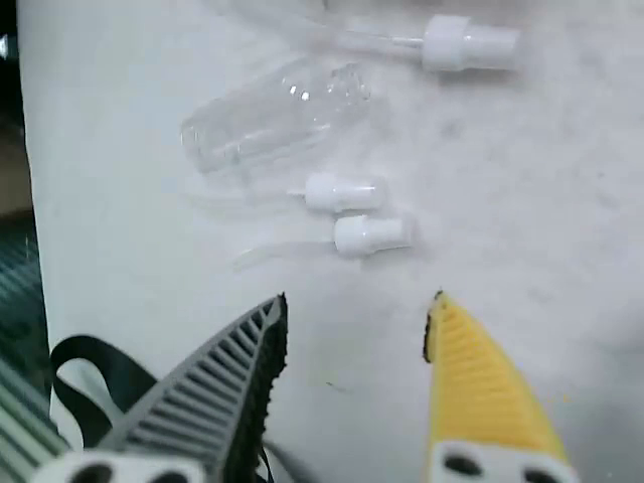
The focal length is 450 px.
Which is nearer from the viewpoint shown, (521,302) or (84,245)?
(521,302)

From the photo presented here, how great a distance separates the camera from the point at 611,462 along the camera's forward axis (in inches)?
9.49

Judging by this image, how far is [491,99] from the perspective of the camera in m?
0.217

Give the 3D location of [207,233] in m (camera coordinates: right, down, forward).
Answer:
(-0.084, -0.006, 0.328)

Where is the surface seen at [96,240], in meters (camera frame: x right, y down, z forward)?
(-0.193, -0.001, 0.387)

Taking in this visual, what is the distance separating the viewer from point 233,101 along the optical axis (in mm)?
288

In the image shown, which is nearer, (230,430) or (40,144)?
(230,430)

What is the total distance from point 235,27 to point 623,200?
0.229m

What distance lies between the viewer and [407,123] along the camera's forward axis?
9.44 inches

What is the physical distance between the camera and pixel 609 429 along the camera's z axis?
23.6 cm

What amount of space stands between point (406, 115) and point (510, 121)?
0.169 ft

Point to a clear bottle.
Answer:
[271,117]

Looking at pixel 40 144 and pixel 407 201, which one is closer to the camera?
pixel 407 201

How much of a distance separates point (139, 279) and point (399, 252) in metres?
0.228

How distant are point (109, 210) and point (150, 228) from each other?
0.045m

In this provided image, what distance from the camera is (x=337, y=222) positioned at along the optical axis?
266 millimetres

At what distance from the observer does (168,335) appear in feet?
1.239

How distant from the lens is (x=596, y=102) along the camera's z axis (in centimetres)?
20.1
